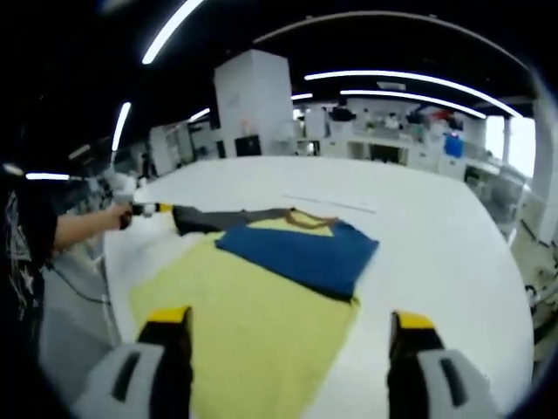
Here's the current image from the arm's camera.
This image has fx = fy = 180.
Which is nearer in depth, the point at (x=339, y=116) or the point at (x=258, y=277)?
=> the point at (x=258, y=277)
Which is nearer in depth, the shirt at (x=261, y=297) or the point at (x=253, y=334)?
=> the point at (x=253, y=334)
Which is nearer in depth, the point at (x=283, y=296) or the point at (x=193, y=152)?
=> the point at (x=283, y=296)
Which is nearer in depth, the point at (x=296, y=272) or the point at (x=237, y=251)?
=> the point at (x=296, y=272)
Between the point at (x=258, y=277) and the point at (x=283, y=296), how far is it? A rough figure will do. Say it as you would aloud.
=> two inches
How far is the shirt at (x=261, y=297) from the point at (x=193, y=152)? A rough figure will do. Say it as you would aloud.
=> two hundred fifty-four inches
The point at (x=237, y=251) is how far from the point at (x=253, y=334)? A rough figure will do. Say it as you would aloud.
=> seven inches
